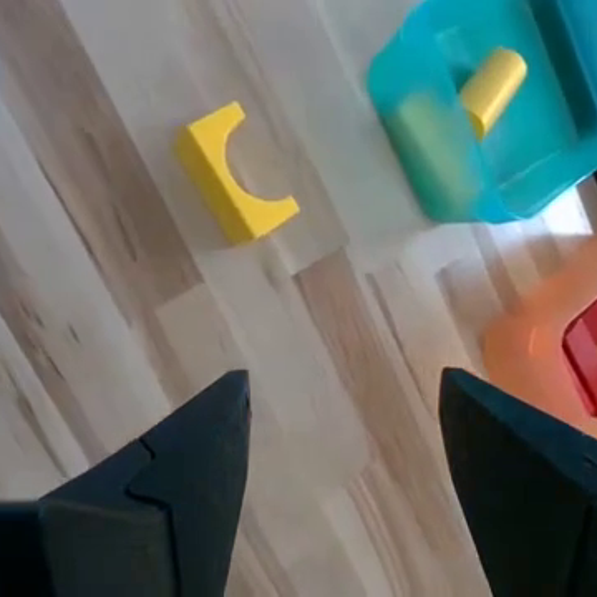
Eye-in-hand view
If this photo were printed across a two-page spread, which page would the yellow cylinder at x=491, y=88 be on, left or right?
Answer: right
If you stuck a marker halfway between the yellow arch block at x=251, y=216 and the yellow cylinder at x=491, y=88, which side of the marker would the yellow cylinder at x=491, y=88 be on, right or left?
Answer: right
